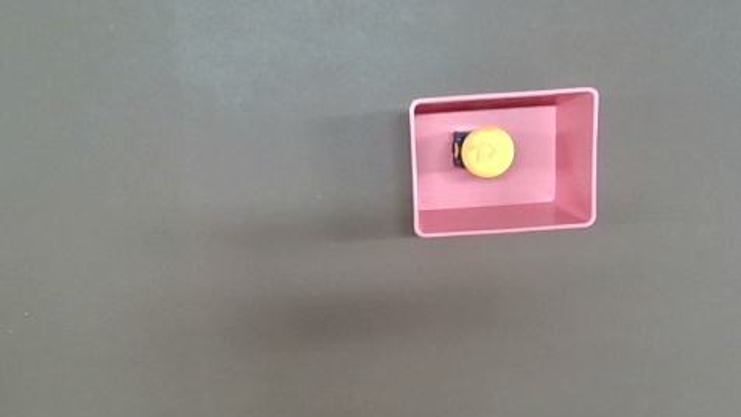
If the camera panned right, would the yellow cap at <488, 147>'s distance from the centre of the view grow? no
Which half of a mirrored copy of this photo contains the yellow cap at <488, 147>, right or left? left
